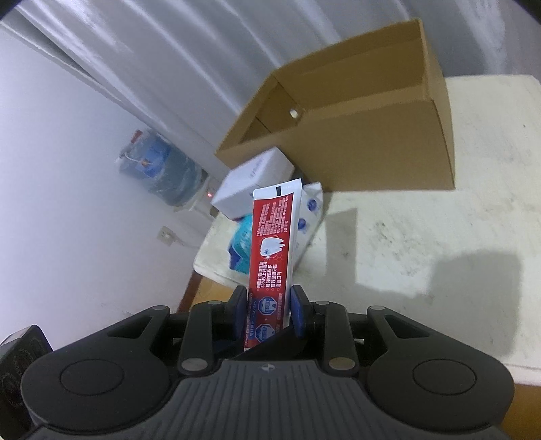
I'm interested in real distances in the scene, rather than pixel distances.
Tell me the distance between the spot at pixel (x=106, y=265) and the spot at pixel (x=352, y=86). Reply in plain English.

I get 1265 mm.

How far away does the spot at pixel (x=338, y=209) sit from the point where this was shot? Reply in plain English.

Around 276 mm.

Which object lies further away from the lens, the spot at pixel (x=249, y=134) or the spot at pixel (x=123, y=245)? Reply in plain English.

The spot at pixel (x=123, y=245).

